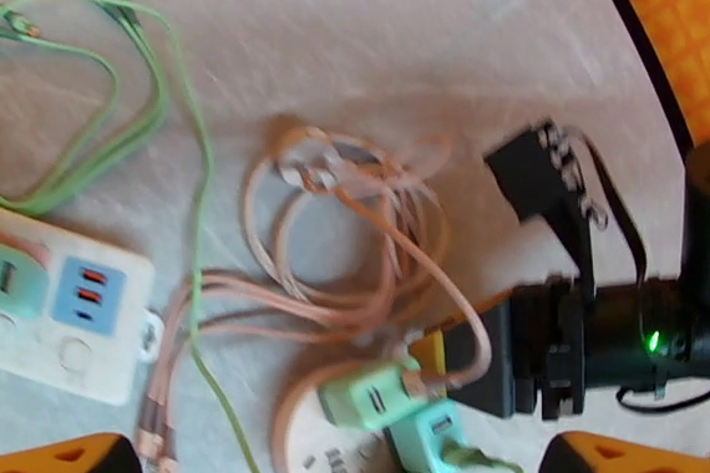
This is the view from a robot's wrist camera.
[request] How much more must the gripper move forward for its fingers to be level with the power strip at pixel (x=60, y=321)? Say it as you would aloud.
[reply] Five inches.
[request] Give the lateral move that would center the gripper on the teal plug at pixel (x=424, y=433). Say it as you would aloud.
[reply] Right: two inches.
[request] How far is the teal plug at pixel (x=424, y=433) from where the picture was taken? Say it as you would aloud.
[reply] Ten inches.
